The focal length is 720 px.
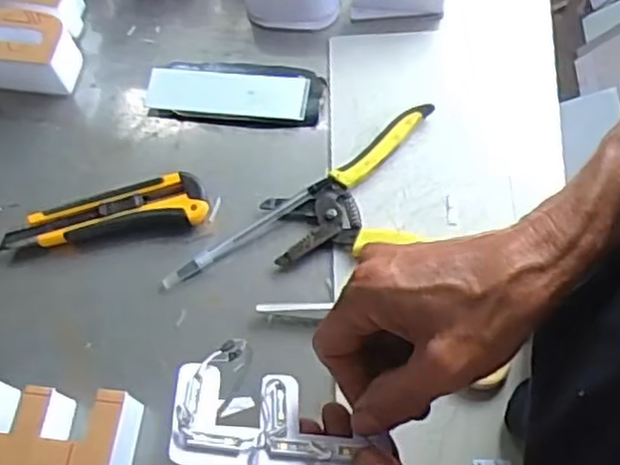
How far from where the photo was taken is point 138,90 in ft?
2.044

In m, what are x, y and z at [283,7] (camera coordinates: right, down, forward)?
(-0.024, -0.199, 0.637)

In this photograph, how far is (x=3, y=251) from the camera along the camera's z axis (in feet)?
1.810

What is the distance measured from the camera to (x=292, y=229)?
54.9 centimetres

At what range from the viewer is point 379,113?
1.963 ft

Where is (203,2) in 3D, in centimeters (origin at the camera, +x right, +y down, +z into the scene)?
(-9.9, -21.4, 67.2)

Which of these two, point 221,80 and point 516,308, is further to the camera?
point 221,80

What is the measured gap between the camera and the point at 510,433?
0.469 metres

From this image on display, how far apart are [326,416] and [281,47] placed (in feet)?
1.252

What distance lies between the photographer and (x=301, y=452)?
0.348 meters

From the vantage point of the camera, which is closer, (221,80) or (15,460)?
(15,460)

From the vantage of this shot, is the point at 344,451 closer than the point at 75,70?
Yes

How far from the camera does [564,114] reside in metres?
1.431

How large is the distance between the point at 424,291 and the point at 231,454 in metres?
0.121

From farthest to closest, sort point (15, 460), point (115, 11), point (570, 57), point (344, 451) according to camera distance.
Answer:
point (570, 57), point (115, 11), point (15, 460), point (344, 451)

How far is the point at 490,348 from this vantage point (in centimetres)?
31.0

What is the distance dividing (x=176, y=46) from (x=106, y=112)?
0.087 metres

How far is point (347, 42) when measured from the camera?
627mm

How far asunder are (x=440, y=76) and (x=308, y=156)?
137 millimetres

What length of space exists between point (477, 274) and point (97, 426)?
0.901 feet

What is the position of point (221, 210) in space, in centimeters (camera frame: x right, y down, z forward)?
(-7.0, -1.7, 56.7)

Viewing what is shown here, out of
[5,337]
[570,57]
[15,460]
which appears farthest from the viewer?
[570,57]

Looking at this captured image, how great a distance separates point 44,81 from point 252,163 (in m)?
0.194
